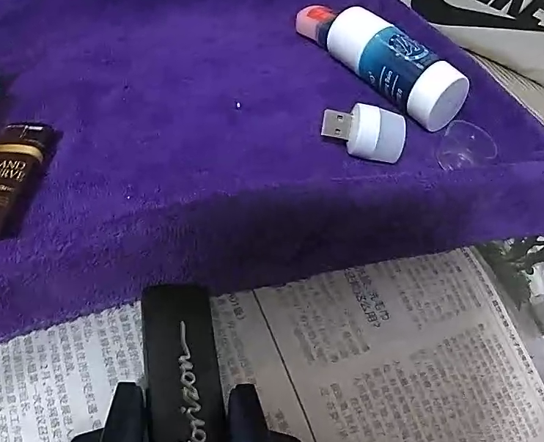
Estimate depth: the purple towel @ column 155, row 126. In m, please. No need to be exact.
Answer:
Somewhere near 0.19 m.
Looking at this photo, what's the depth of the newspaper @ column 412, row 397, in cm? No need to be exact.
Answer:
About 13 cm.
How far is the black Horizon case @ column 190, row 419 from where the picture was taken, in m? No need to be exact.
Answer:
The black Horizon case @ column 190, row 419 sits about 0.11 m away.
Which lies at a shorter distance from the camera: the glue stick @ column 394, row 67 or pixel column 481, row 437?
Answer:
That's pixel column 481, row 437.
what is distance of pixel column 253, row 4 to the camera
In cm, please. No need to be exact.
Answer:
Close to 27 cm.
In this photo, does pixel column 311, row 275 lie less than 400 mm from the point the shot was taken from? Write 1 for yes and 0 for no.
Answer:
1
